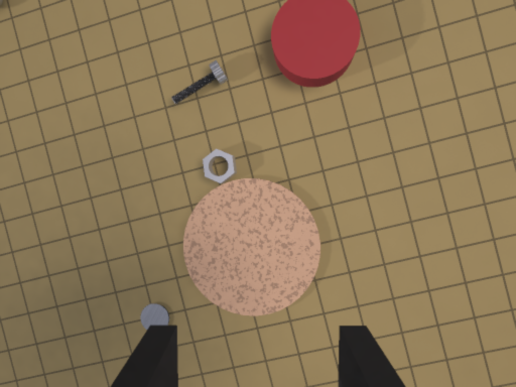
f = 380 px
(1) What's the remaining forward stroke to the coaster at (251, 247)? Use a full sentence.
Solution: The forward distance from the fingertips along the gripper's pointing direction to the coaster at (251, 247) is 14.5 cm.
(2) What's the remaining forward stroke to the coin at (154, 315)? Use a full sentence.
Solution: Depth-wise, along the approach, the coin at (154, 315) lies in front of the fingers by 15.1 cm.
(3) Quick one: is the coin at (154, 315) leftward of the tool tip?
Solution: Yes
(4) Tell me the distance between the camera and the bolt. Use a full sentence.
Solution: From where the picture was taken, the bolt is about 24.2 cm away.
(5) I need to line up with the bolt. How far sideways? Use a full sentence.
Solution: The lateral shift required before the jaws line up with the bolt is 3.6 cm to the left.
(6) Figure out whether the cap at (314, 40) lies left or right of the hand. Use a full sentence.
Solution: Relative to the end effector, the cap at (314, 40) falls on the right.
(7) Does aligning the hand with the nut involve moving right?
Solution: No
